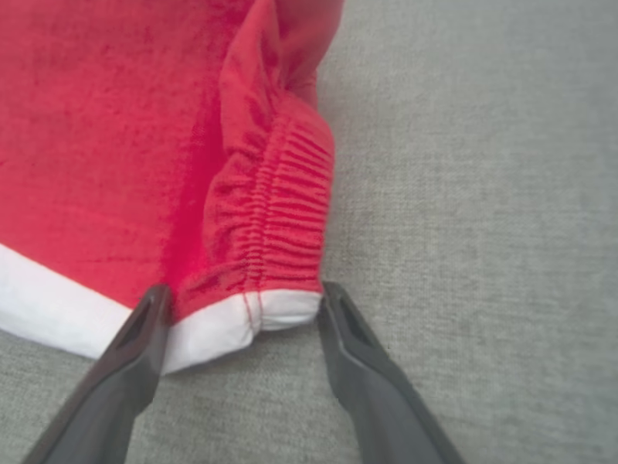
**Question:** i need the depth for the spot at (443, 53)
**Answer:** 133 millimetres

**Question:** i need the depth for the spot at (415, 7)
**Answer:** 151 millimetres

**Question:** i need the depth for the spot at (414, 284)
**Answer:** 93 millimetres

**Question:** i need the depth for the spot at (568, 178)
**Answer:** 101 millimetres

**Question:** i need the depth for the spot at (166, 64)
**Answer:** 110 millimetres

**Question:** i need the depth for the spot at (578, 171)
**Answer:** 102 millimetres

